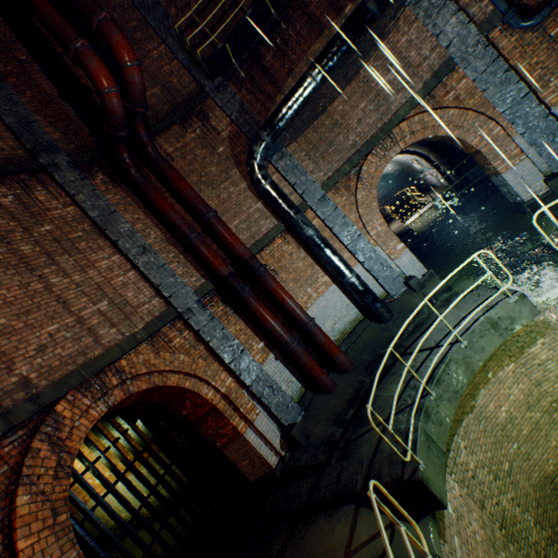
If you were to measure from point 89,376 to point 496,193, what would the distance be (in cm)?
1519

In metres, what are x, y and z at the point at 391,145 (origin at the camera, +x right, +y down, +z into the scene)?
(3.56, -4.22, 8.80)

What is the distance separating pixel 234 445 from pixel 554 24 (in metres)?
12.4

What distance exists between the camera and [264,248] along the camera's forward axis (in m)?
9.07

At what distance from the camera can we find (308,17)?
856 centimetres

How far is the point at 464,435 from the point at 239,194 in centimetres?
867

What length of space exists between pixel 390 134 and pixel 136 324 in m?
9.05

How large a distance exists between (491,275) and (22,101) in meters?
12.2

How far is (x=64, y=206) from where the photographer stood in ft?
22.7

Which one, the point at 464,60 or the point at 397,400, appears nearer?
the point at 397,400

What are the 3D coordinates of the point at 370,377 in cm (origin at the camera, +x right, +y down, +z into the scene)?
(246, 264, 745)

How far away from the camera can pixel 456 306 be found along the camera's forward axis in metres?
7.24

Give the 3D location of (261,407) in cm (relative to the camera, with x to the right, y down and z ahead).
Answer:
(-46, 332, 721)

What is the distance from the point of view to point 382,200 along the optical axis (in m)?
25.7

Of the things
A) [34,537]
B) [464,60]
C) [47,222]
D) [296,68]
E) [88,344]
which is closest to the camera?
[34,537]

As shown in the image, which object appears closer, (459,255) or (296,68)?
(296,68)

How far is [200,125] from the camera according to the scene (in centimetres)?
930

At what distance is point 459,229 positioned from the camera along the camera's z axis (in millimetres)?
12266

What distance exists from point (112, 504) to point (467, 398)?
1246 centimetres

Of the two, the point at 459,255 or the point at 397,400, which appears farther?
the point at 459,255

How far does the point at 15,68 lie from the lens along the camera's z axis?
7.42 m

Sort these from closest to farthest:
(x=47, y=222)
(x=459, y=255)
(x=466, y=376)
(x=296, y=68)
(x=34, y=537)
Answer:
(x=34, y=537), (x=466, y=376), (x=47, y=222), (x=296, y=68), (x=459, y=255)

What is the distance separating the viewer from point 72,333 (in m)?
5.47
